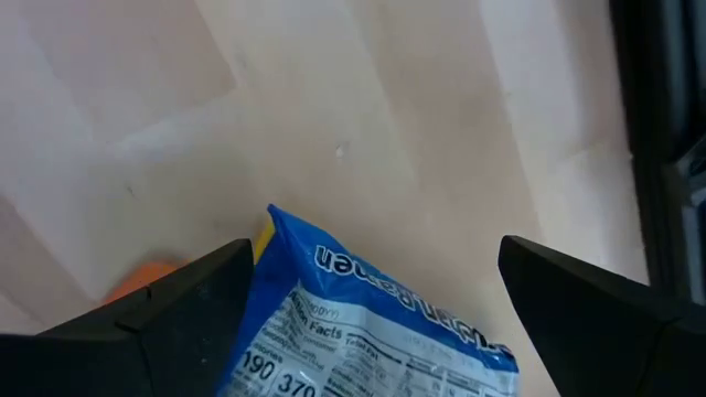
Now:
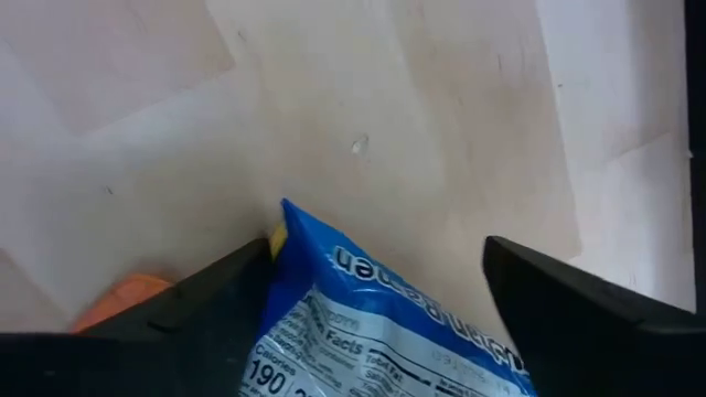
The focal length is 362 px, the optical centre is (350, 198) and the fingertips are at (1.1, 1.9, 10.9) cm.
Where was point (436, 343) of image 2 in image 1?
[407, 327]
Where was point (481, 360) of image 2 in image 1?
[449, 340]
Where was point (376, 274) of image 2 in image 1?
[353, 269]
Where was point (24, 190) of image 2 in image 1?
[60, 189]
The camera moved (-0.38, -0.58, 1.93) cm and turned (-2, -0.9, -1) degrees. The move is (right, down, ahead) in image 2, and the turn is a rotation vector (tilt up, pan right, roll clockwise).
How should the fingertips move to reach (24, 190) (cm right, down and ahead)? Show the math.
Match in image 1: (60, 189)
Lens distortion: small
Corrected for the turn = (60, 189) rotated by (2, 0.9, 1) degrees = (69, 172)
Parallax in x = 69 - 24 = 45 px
Pixels from centre = 69 - 350 = -281 px
Depth = (focal length * move right - pixels from centre * move ahead) / parallax = (362 * (-0.38) - (-281) * 1.93) / 45 = (-137.56 - (-542.33)) / 45 = 404.77 / 45 = 9.0 cm
Right of the camera = (x - centre x) * depth / focal length = (24 - 350) * 9.0 / 362 = -8.1 cm
Down from the camera = (y - centre y) * depth / focal length = (190 - 198) * 9.0 / 362 = -0.2 cm
From the fingertips = (right, down, depth) - fingertips = (-8.1, -0.2, 9.0) - (1.1, 1.9, 10.9) = (-9.2, -2.1, -1.9) cm
Would the fingertips close on that exact spot? no
